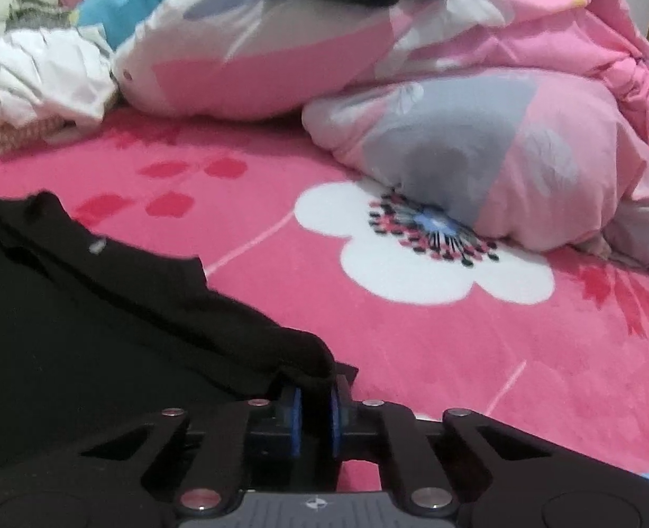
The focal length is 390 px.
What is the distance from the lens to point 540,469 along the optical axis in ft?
0.193

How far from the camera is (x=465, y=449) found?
70 millimetres

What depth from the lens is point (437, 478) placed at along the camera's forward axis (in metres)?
0.059

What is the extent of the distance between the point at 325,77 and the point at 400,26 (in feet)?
0.317

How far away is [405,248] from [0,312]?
0.293m

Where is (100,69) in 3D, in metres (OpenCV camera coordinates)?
(-0.321, -0.289, 0.460)

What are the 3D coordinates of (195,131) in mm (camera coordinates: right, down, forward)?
(-167, -176, 483)

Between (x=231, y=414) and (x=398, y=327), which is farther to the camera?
(x=398, y=327)

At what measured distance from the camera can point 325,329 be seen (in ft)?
0.757

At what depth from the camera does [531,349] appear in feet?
0.772

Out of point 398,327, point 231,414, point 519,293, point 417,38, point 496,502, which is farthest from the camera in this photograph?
point 417,38

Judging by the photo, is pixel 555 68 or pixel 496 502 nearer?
pixel 496 502

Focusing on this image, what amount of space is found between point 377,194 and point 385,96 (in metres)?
0.100

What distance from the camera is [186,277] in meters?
0.212

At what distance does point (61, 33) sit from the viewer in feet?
1.479

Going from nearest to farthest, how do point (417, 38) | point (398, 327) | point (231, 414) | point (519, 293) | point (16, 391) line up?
point (231, 414) < point (16, 391) < point (398, 327) < point (519, 293) < point (417, 38)

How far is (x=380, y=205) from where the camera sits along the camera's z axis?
0.367m

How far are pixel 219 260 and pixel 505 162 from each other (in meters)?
0.238

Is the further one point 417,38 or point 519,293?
point 417,38

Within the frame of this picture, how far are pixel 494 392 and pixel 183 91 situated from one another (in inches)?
17.89

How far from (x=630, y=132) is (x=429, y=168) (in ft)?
0.671

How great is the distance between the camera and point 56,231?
22.4 cm

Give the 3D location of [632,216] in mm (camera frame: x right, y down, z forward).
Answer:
(306, -54, 306)
